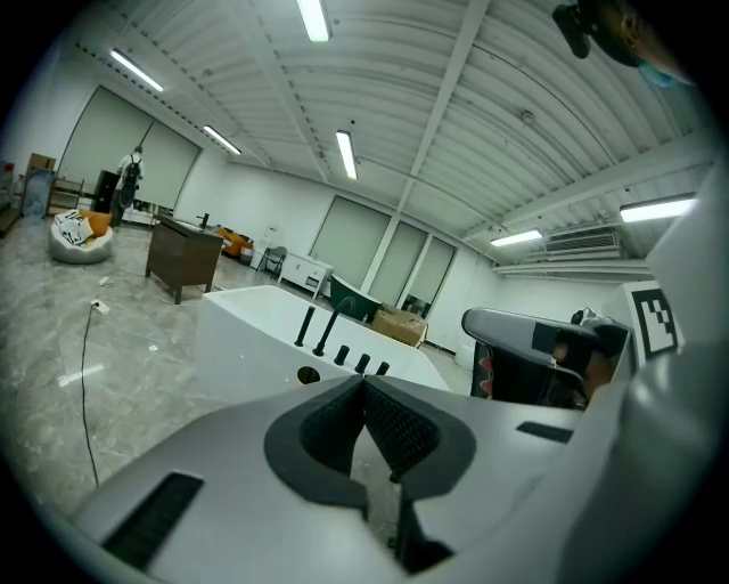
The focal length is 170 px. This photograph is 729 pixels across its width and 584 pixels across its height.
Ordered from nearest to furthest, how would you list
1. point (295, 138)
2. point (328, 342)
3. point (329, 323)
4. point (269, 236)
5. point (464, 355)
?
1. point (329, 323)
2. point (328, 342)
3. point (295, 138)
4. point (464, 355)
5. point (269, 236)

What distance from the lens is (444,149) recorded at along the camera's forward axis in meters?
1.753

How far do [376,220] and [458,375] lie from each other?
3.929m

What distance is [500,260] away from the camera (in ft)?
12.109

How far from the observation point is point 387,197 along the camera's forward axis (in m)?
3.785

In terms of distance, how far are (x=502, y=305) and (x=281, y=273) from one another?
5444 millimetres

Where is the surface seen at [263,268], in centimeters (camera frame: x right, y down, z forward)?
(-259.0, -60.9, 409.4)

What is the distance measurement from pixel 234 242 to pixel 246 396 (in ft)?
14.369

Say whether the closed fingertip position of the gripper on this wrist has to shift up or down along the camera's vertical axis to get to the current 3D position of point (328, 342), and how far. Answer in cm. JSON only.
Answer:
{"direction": "down", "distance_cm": 36.8}

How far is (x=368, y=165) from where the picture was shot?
2.858 m

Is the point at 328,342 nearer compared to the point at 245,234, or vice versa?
the point at 328,342

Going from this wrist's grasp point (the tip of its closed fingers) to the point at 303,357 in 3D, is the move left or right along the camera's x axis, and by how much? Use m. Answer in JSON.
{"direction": "left", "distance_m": 0.276}

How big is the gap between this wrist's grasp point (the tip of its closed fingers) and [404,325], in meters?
2.762

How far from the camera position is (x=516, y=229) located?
2439 millimetres

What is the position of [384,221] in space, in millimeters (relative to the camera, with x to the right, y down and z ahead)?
(533, -1771, 4139)

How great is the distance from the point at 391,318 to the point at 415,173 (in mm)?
2410

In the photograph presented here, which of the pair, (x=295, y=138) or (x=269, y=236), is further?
(x=269, y=236)

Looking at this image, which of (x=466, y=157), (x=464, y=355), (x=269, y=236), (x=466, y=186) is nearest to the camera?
(x=466, y=157)

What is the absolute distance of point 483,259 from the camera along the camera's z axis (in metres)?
3.968

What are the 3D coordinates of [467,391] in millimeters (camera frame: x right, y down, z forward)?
(1707, 1637, 2333)

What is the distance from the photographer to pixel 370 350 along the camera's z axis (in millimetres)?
1401

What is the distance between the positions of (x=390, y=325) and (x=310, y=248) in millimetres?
2868

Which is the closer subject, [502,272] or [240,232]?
[502,272]

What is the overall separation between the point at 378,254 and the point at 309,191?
8.333 ft

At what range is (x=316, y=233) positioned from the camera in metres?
4.191

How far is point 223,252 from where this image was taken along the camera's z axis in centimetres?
381.9

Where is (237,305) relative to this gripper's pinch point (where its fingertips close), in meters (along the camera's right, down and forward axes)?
(-0.807, 0.030, 0.841)
